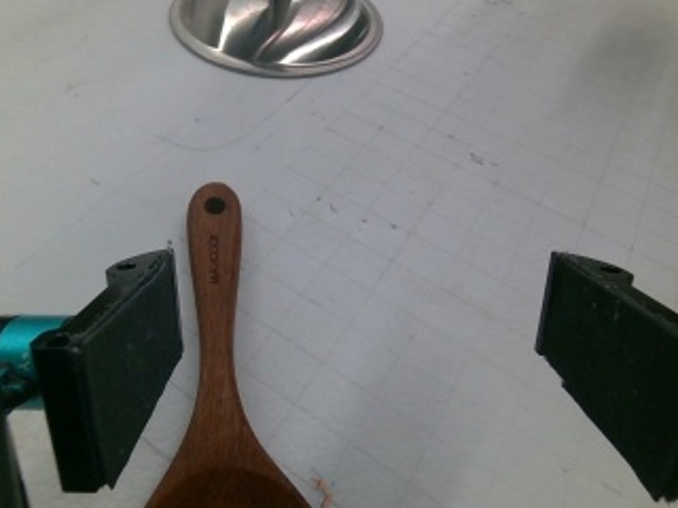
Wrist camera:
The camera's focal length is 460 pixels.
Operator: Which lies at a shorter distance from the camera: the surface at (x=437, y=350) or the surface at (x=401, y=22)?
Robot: The surface at (x=437, y=350), by the look of it.
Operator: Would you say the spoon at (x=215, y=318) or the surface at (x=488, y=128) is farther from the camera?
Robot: It's the surface at (x=488, y=128).
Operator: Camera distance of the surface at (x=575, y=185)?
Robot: Around 258 mm.
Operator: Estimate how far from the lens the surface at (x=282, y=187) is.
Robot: About 230 mm.
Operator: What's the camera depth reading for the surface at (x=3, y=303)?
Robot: Around 174 mm.
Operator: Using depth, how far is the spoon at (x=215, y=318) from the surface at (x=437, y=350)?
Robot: About 89 mm.
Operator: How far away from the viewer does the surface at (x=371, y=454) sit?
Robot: Its depth is about 162 mm.
